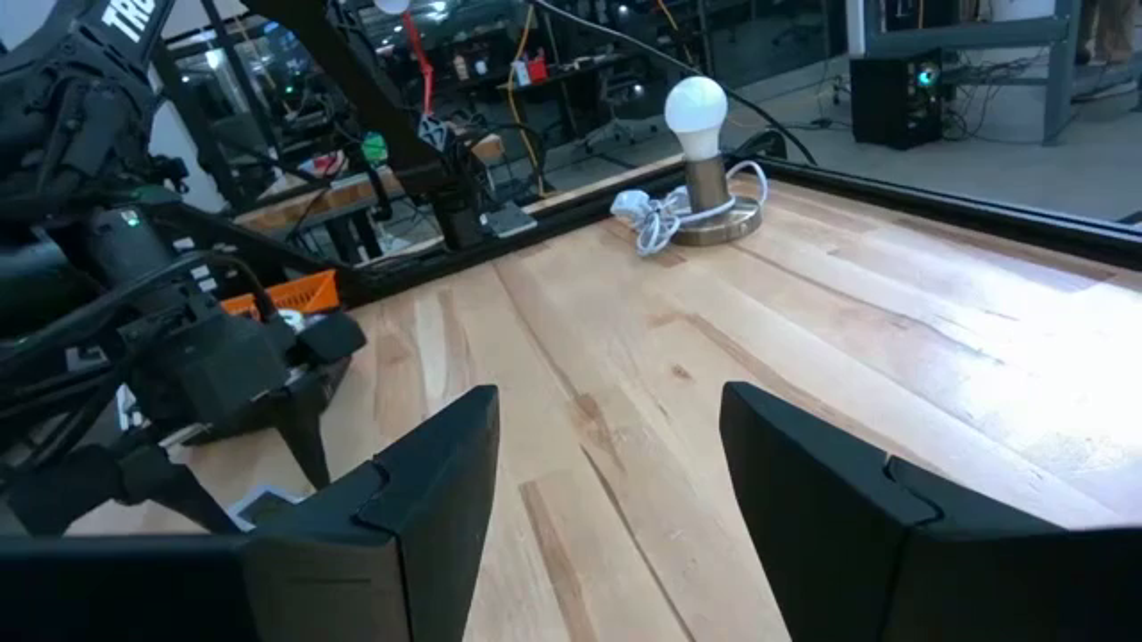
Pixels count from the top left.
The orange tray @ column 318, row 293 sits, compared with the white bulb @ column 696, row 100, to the left in the photo.
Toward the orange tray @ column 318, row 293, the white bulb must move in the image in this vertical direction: down.
